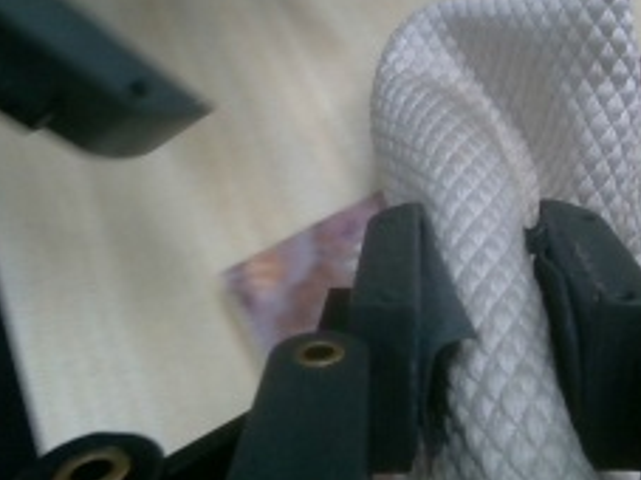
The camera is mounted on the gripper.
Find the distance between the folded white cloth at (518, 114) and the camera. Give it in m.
Around 0.095 m.
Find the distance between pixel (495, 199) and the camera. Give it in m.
Around 0.084 m.
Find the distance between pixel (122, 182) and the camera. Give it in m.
Around 0.142 m.
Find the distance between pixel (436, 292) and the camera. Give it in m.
Around 0.077 m.
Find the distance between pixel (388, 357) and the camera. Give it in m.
Around 0.067 m.
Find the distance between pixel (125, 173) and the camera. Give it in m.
Around 0.143 m.
